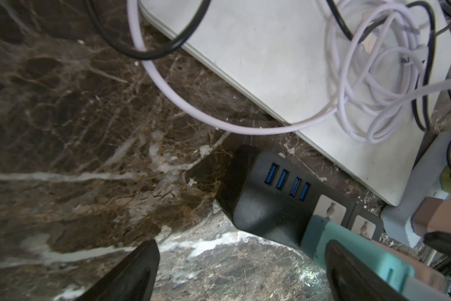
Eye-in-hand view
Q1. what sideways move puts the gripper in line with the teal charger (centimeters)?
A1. 7.5 right

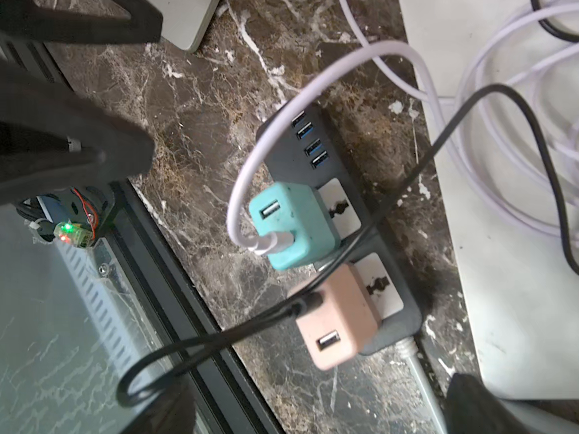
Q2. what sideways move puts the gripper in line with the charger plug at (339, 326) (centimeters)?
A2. 0.7 right

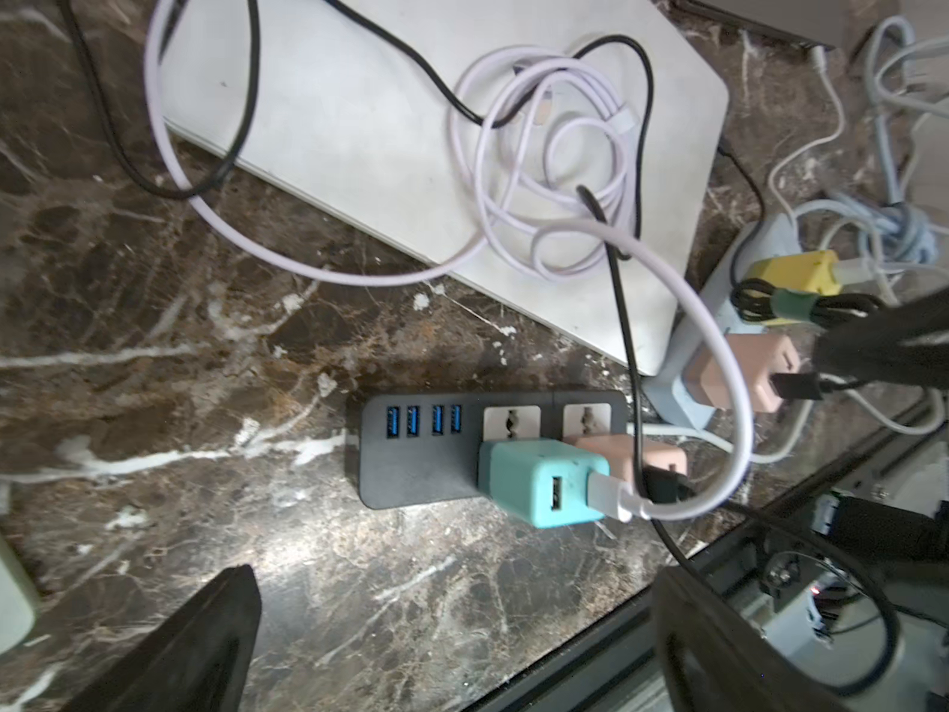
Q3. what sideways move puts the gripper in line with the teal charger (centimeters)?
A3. 3.3 right

